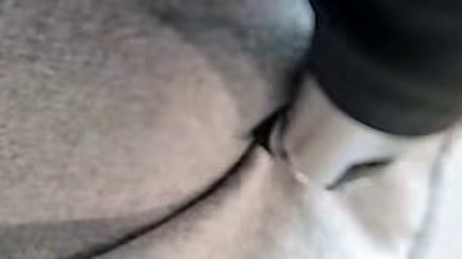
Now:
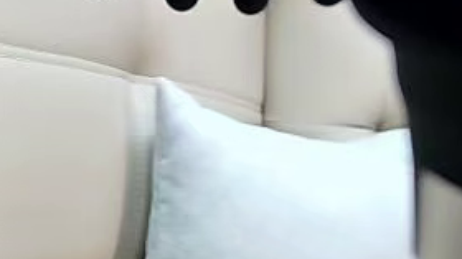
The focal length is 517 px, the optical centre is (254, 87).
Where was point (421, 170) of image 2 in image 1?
on the gripper
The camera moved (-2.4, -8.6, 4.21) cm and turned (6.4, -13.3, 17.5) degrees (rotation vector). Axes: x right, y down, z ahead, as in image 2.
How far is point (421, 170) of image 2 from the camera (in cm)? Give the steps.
Match in image 1: it moves with the camera, so can't triangulate
Depth ≈ 7.0 cm
